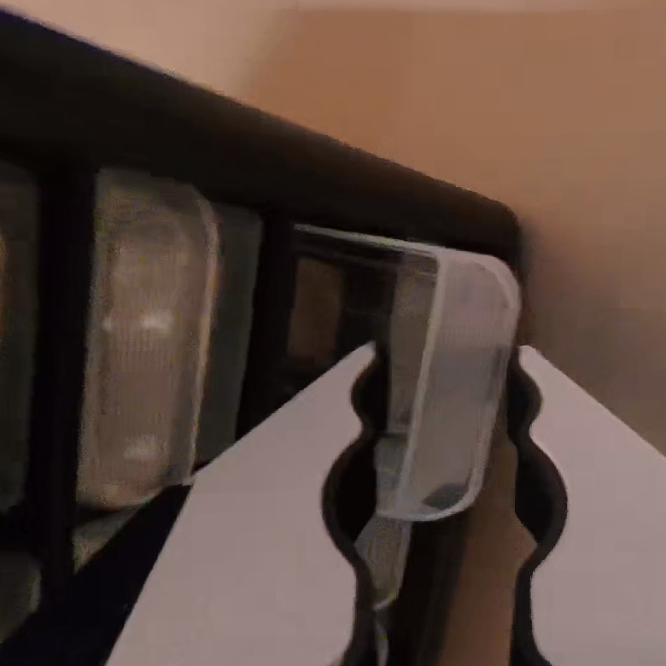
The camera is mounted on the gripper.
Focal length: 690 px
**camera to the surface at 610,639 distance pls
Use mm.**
About 66mm.

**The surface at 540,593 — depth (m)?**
About 0.074m.

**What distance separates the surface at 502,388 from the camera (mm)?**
About 147mm.

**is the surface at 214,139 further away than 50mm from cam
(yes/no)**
Yes.

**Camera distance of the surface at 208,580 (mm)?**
About 81mm.

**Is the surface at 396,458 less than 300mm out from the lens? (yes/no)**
Yes.

